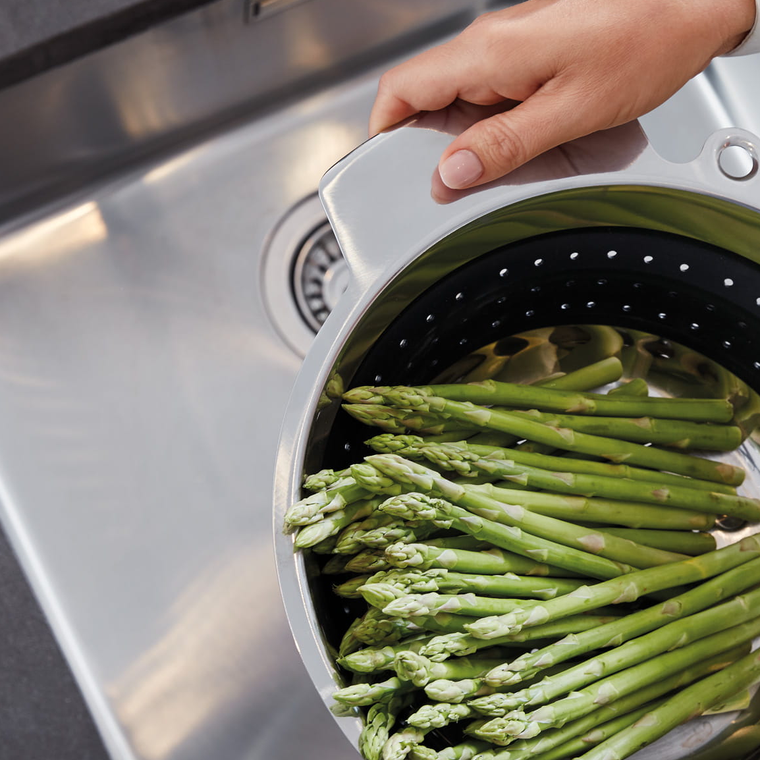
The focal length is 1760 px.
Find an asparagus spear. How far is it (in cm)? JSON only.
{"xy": [584, 442], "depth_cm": 67.2}
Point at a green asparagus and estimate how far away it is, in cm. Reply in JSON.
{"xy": [612, 593], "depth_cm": 65.1}
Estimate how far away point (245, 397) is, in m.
0.848
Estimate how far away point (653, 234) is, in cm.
65.4
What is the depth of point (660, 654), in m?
0.655
